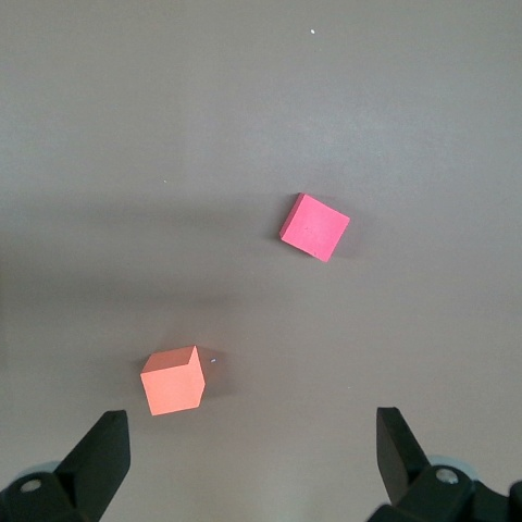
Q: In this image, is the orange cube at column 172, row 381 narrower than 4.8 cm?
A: no
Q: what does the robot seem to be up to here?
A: it looks like it's getting ready to pick up or move small blocks, though it isn't holding anything yet.
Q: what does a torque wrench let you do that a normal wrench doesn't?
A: it lets you tighten a bolt to a specific torque so you don't over- or under-tighten it.
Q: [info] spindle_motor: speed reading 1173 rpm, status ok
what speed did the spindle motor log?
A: it logged 1173 rpm.
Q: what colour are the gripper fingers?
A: black
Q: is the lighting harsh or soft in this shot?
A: it's fairly soft and a bit dim, with blurry shadows on the surface.
